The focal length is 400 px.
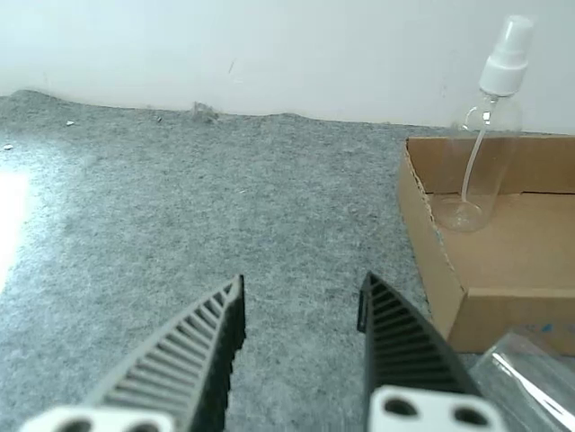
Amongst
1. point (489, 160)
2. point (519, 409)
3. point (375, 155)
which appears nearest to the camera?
point (519, 409)

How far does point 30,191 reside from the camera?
0.448 metres

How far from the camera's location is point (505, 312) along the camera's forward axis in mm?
254

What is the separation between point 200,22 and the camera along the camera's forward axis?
52.8 centimetres

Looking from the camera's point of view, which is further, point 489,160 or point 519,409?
point 489,160

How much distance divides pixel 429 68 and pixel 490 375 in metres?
0.388

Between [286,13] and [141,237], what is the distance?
324 mm

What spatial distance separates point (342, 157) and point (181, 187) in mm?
193

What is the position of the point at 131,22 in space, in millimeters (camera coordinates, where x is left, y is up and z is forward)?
(208, 264, 545)

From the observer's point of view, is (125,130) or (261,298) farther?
(125,130)

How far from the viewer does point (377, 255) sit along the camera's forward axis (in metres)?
0.369

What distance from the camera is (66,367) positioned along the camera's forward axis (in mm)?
291

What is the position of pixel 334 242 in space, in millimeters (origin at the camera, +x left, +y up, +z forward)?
(-45, -21, 382)

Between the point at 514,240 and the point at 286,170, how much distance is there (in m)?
0.244

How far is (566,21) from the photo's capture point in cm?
44.7

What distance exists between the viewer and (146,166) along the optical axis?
0.482m

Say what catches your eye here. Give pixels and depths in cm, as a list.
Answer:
- box (431, 234): 30.9 cm
- standing bottle (485, 135): 32.1 cm

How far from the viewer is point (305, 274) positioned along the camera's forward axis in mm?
353
